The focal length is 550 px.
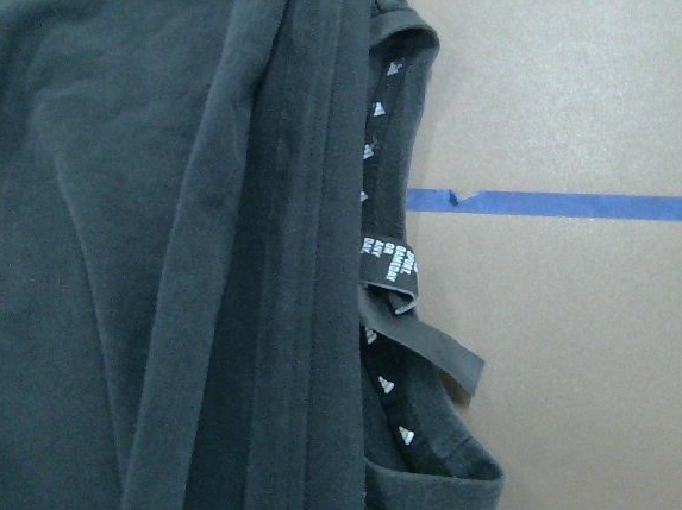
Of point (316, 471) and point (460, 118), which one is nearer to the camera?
point (316, 471)

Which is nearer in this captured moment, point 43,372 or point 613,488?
point 613,488

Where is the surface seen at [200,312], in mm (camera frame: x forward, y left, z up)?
(196, 50, -20)

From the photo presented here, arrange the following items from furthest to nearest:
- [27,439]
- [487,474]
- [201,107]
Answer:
[201,107], [27,439], [487,474]

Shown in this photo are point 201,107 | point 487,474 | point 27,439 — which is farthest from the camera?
point 201,107

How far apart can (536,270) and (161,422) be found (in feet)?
0.48

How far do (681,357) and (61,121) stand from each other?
0.899 ft

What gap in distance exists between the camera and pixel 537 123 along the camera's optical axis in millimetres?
229

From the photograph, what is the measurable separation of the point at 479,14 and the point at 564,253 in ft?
0.38

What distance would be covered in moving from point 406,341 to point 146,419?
9.1 cm

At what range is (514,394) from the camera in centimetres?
19.5

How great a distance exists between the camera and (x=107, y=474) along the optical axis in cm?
20.2

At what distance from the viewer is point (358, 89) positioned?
231 millimetres

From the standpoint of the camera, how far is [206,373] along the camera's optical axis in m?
0.19

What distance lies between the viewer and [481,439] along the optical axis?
0.630 ft

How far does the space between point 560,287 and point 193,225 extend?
13.9 cm

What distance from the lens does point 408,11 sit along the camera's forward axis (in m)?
0.24

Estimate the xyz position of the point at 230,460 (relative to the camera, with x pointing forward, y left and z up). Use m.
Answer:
(0.193, 0.039, -0.073)

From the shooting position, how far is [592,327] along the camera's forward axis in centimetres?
20.1

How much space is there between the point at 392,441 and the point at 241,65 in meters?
0.16

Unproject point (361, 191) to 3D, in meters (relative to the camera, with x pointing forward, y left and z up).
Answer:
(0.215, -0.008, 0.025)

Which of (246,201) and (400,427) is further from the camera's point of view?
(246,201)

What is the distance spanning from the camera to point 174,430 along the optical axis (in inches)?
7.11
